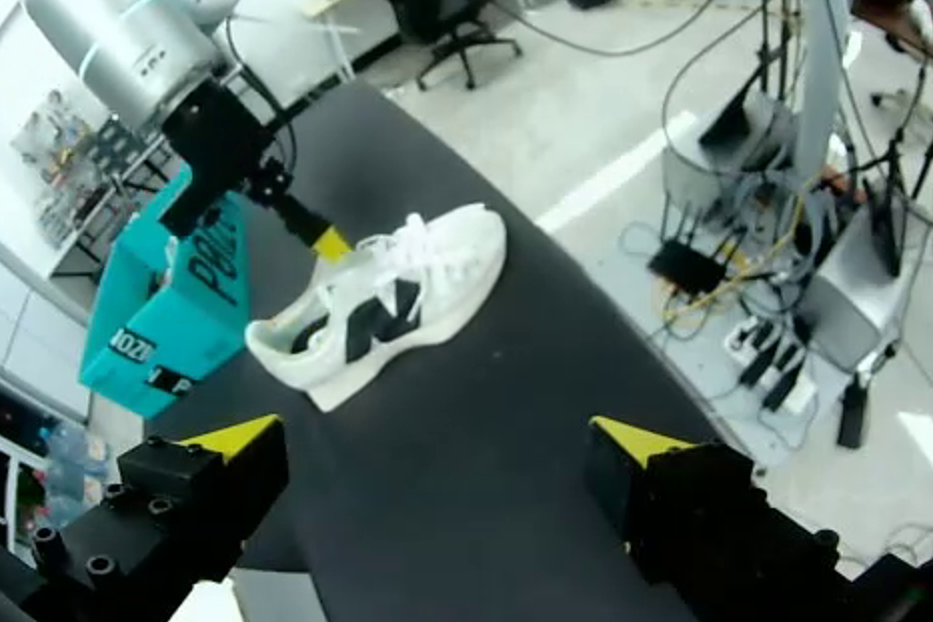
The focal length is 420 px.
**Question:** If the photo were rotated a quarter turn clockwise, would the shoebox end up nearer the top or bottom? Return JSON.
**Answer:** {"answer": "top"}

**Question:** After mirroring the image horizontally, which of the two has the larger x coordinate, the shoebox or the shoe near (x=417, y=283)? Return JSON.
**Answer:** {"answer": "the shoebox"}

